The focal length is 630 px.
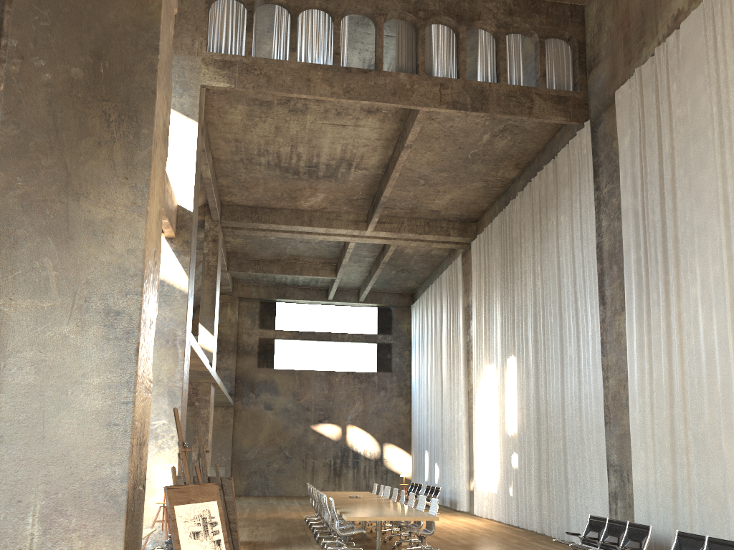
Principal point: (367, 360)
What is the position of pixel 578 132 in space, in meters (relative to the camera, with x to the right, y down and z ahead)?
(4.47, -4.82, 13.34)

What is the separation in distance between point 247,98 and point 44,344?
1068cm

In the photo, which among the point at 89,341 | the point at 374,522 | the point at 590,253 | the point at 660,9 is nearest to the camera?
the point at 89,341

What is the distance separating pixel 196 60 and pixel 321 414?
59.5ft

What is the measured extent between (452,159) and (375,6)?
438cm

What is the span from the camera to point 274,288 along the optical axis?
93.4ft

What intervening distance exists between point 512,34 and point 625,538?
1070 centimetres

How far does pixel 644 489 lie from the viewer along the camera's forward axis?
10.5m

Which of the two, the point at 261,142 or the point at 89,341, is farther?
the point at 261,142

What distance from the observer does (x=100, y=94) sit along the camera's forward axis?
4.77 meters

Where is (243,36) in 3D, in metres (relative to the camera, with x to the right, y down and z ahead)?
(-2.50, -6.55, 12.75)

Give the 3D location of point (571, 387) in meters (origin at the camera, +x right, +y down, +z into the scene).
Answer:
(4.31, 0.58, 13.26)

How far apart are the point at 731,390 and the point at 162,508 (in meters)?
9.08

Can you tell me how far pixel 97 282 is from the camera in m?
4.56

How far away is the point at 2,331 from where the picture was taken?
14.5 feet

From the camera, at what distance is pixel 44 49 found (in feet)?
15.6

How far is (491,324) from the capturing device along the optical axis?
1832cm

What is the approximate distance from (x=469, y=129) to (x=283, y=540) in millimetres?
10179

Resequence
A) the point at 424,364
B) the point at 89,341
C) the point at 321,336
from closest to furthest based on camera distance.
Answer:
the point at 89,341
the point at 424,364
the point at 321,336

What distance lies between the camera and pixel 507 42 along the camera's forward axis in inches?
539

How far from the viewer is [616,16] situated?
40.5 feet

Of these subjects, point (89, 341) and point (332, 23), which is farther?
point (332, 23)

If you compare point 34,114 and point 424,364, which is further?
point 424,364
